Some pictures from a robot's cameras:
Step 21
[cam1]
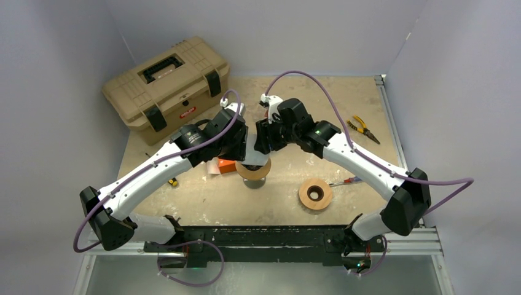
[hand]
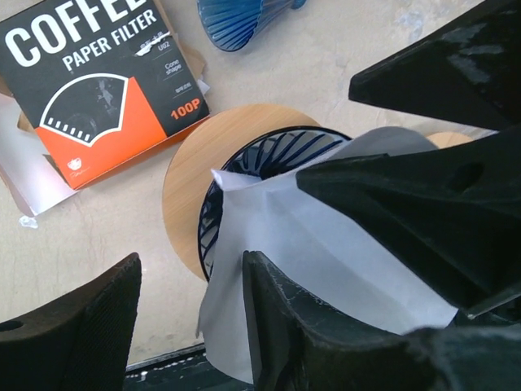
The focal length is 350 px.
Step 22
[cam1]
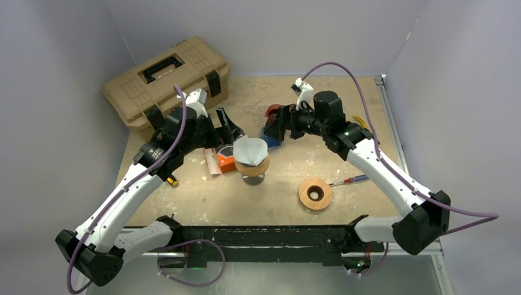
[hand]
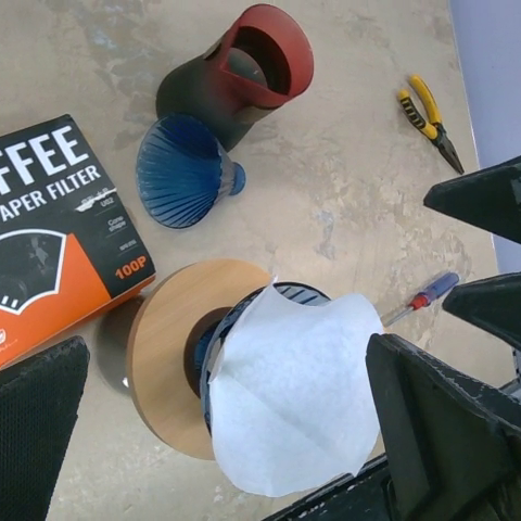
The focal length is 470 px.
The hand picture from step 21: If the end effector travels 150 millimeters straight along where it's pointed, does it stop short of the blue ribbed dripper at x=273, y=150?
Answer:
No.
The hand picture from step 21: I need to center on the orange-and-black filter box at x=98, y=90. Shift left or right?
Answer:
left
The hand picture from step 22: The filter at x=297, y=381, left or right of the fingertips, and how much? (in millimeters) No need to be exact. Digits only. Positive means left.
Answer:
-24
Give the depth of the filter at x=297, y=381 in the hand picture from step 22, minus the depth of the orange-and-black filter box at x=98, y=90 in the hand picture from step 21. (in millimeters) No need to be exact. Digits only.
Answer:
-77
